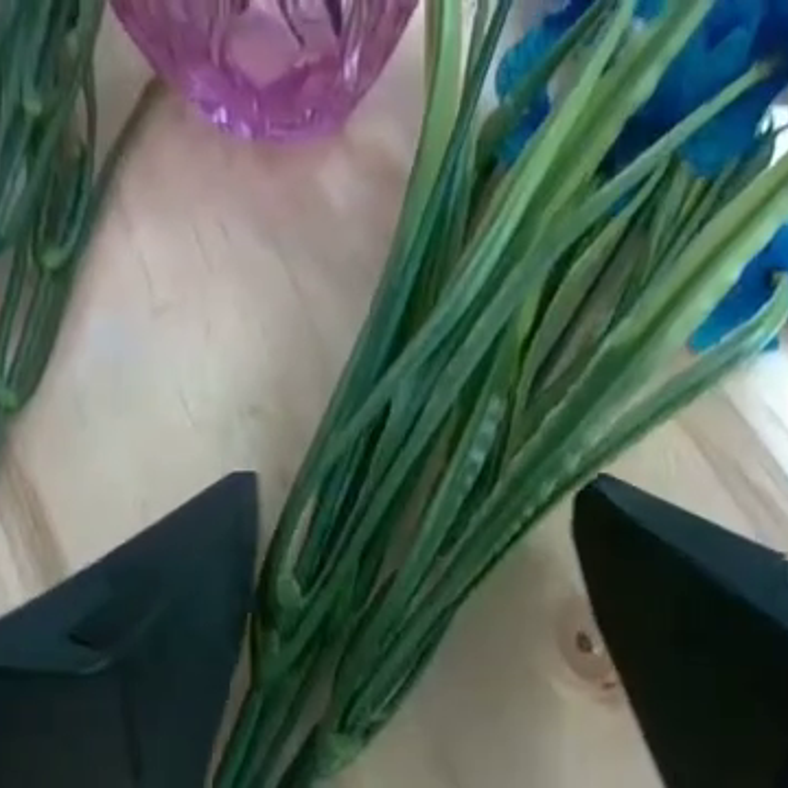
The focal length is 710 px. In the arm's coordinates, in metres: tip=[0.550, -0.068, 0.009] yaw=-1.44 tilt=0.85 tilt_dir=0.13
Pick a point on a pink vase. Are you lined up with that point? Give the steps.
Pink vase: pixel (265, 53)
Where the gripper would land if it went straight down: (435, 507)
Error right in the picture ≈ -0.029 m
Error up in the picture ≈ 0.077 m
Picture right, in the arm's axes = (cos(yaw), sin(yaw)) = (cos(-1.44), sin(-1.44)) = (0.130, -0.991)
Picture up, in the arm's axes = (-sin(yaw), cos(yaw)) = (0.991, 0.130)
Move = error right × picture right + error up × picture up = -0.029 × (0.130, -0.991) + 0.077 × (0.991, 0.130) = (0.073, 0.039) m
Goal = tip + move = (0.550, -0.068) + (0.073, 0.039) = (0.623, -0.029) m
Length of the move = √(0.073² + 0.039²) = 0.083 m
Lined up (within 0.02 m)? 0.083 ≥ 0.02, so no
